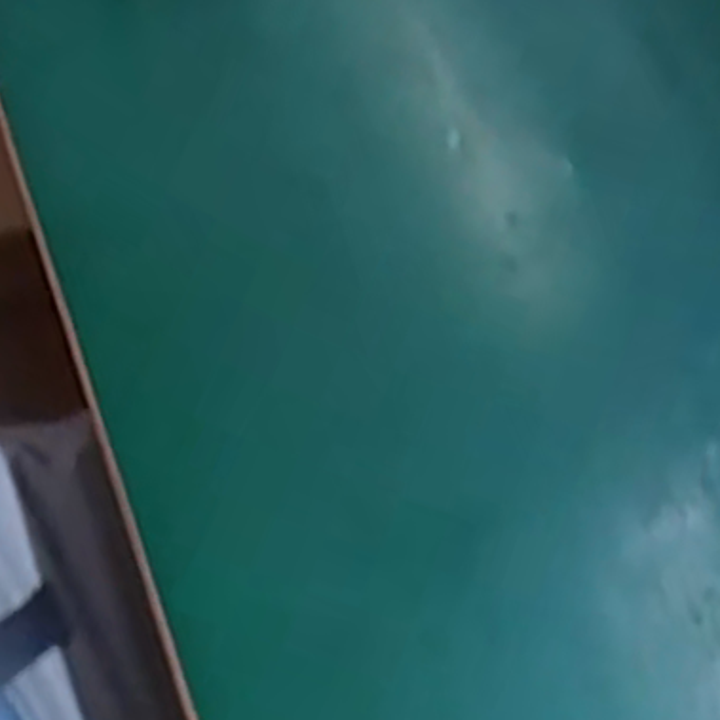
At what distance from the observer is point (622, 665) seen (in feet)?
1.104

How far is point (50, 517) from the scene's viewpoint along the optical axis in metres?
0.519

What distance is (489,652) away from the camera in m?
0.346

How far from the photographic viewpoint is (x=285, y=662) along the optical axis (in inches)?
13.54

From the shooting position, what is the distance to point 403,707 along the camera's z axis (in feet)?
1.105

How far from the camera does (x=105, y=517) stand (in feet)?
1.687

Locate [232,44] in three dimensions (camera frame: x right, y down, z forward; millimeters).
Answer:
(-51, -129, 485)

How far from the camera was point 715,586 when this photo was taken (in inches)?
13.52

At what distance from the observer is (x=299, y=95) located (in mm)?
473

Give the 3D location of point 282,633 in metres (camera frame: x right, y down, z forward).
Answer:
(-0.024, 0.087, 0.350)

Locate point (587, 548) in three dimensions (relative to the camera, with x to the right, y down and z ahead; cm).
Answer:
(7.5, 6.2, 35.9)

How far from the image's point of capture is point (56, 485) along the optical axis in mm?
525
